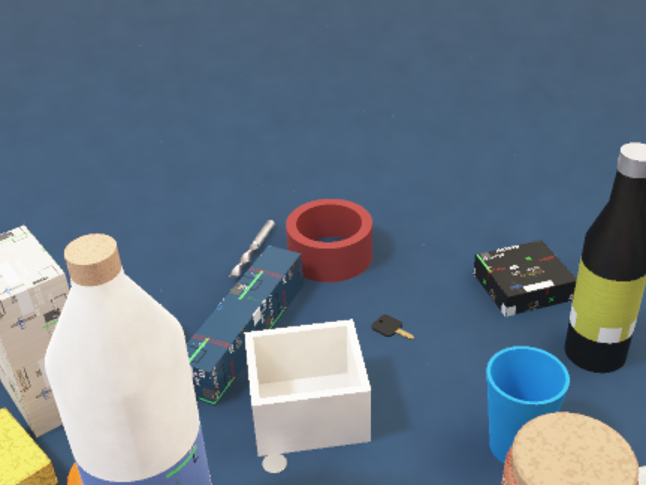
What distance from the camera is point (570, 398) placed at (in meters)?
0.78

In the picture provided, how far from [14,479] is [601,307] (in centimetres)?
53.8

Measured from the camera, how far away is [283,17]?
1596mm

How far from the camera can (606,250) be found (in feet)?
2.40

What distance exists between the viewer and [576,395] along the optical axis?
78.7 centimetres

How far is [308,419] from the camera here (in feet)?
2.37

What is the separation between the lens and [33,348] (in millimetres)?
717

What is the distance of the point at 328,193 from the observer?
1086mm

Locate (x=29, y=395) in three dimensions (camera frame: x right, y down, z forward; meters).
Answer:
(-0.264, 0.138, 0.738)

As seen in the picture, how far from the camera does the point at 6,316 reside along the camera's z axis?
2.248 ft

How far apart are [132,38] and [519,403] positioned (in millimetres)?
1138

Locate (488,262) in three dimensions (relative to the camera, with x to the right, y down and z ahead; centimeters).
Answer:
(18.2, 2.2, 90.9)

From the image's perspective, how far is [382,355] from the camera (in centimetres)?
83.9

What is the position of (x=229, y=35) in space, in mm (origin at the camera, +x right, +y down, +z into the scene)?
(-174, -386, 1533)
